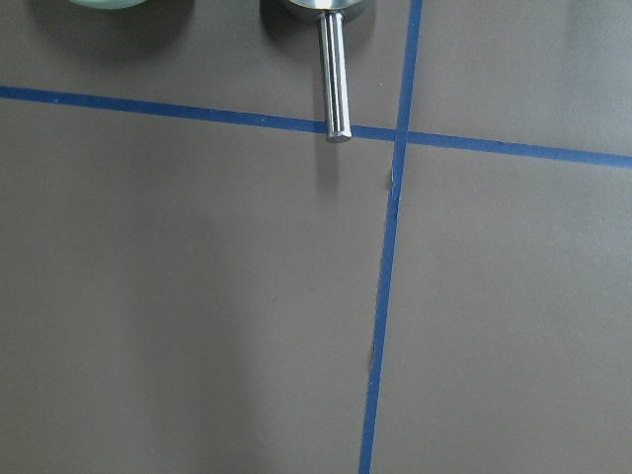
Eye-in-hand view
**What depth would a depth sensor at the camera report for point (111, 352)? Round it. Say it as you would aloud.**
Thirty-eight centimetres.

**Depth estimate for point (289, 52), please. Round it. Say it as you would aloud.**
Thirty-eight centimetres.

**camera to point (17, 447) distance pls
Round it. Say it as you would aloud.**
Thirty-eight centimetres.

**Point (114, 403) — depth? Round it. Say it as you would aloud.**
Thirty-nine centimetres.

